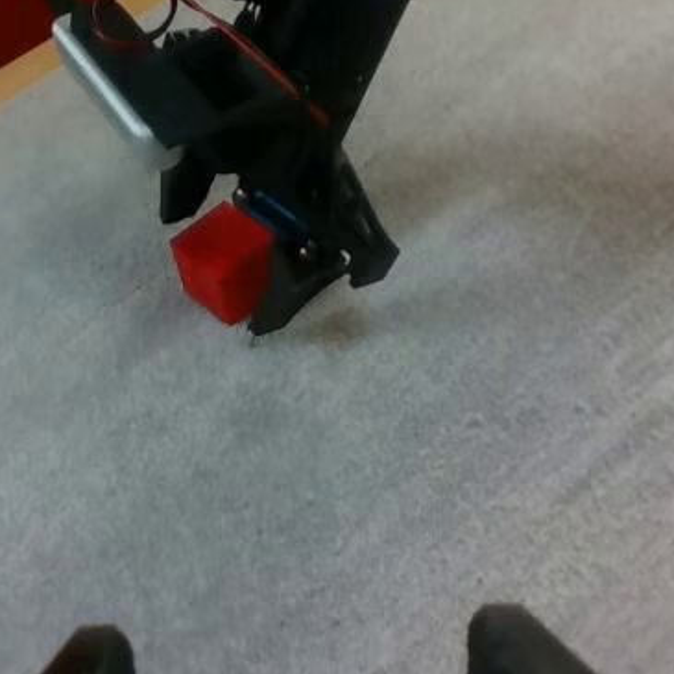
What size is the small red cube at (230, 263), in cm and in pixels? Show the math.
Real size: about 5.0 cm
Edge pixels: (186, 229), (265, 290)
Size in pixels = sqrt((265 - 186)^2 + (290 - 229)^2) = 100 px
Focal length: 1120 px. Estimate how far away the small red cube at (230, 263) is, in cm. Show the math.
Depth = focal length * real size / size in pixels = 1120 * 5.0 / 100 = 56.0 cm
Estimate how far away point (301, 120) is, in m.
0.443
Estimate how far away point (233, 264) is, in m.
0.539
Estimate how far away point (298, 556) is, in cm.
47.9
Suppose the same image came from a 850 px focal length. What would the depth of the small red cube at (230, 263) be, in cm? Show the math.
Depth = focal length * real size / size in pixels = 850 * 5.0 / 100 = 42.5 cm
